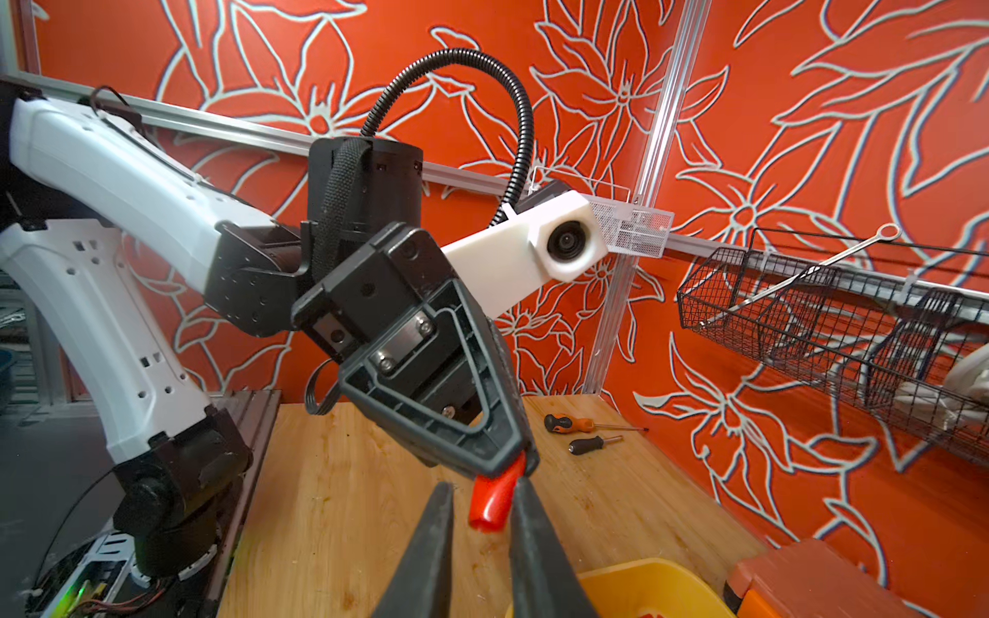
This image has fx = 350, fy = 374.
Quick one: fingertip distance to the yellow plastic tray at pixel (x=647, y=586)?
about 0.433 metres
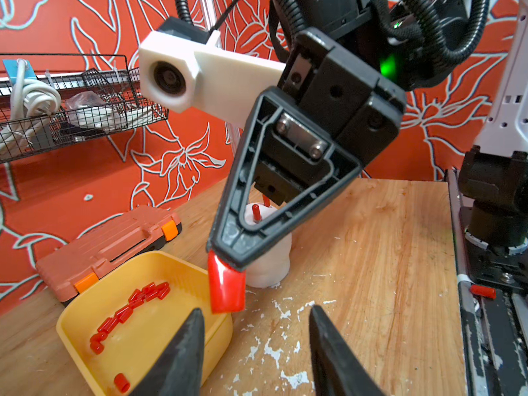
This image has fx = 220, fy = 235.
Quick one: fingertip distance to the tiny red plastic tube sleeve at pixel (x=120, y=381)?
about 0.304 metres
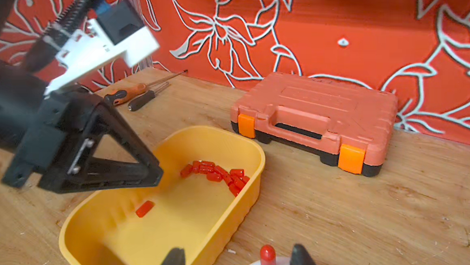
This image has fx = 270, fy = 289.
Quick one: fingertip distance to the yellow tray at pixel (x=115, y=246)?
about 0.324 metres
